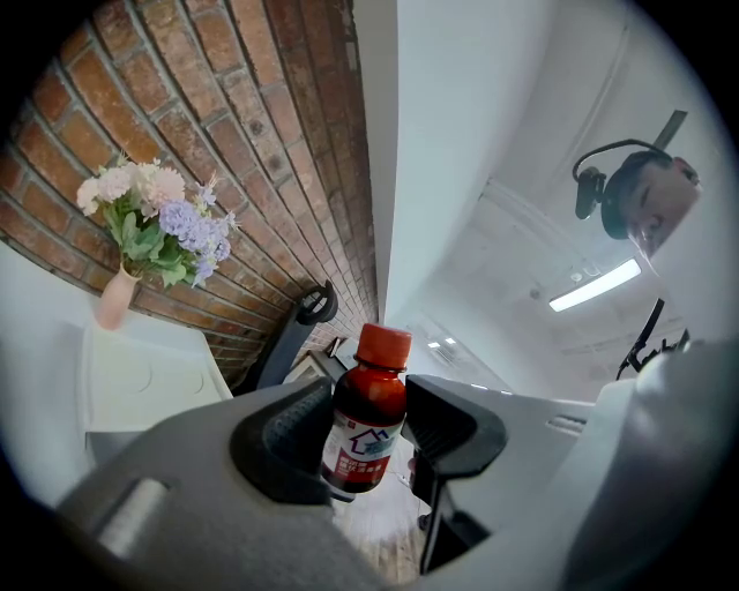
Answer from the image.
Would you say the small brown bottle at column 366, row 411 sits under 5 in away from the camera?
yes

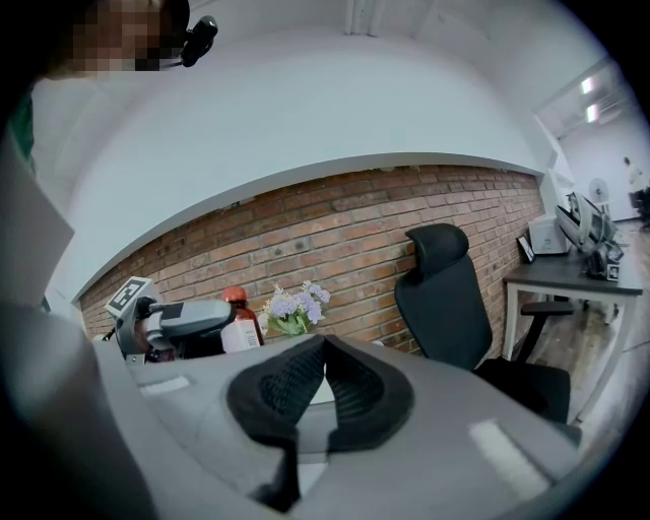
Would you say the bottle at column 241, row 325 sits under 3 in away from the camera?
no

